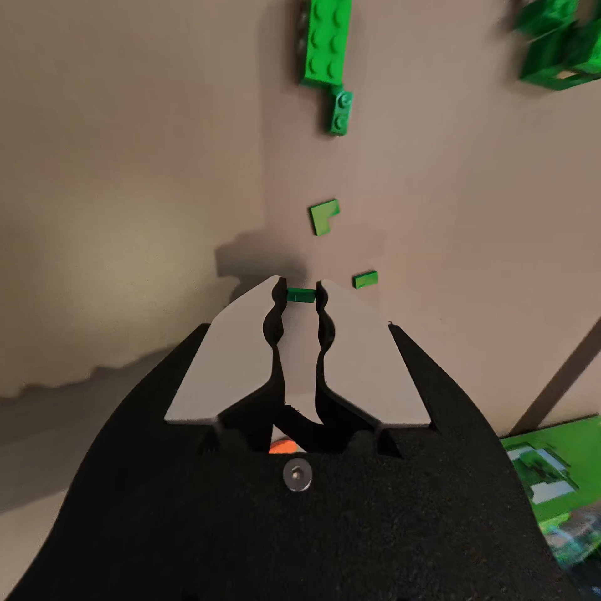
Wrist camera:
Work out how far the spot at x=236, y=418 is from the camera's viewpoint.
0.064 m
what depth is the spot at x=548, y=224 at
0.188 m
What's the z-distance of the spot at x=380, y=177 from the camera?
0.141 m
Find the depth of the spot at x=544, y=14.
0.114 m
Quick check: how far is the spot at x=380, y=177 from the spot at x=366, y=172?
0.009 m
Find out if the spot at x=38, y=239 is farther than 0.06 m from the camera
yes
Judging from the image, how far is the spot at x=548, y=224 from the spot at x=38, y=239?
0.312 m
